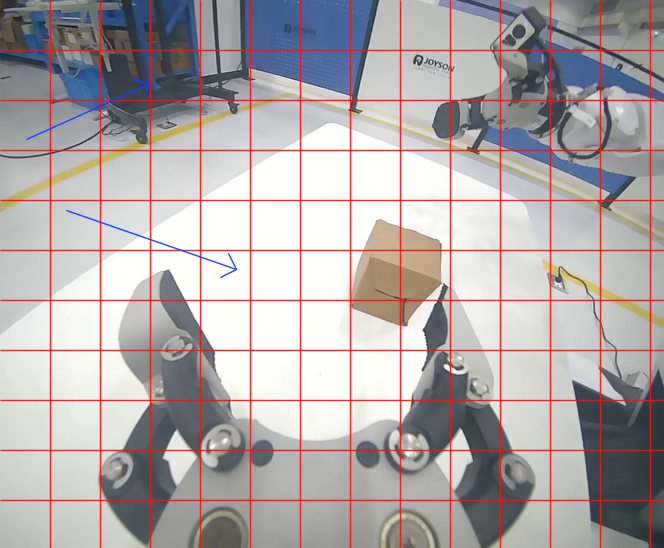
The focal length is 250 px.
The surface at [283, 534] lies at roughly 4 cm from the camera.
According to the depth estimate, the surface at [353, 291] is 32 cm from the camera.
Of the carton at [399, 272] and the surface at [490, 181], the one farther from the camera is the surface at [490, 181].
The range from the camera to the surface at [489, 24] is 189 cm.
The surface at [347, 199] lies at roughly 48 cm from the camera.
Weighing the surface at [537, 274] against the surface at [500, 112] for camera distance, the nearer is the surface at [500, 112].
